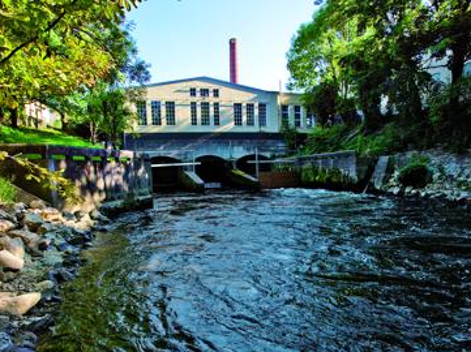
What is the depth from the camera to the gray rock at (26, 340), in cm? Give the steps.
Edges: (14, 338), (37, 338)
Physical size parallel to the image plane ≈ 16.3 cm
Size in the image = 37 - 14 = 23 px
Focal length ≈ 360 px
Depth = focal length * physical size / size in the image = 360 * 16.3 / 23 = 255.1 cm
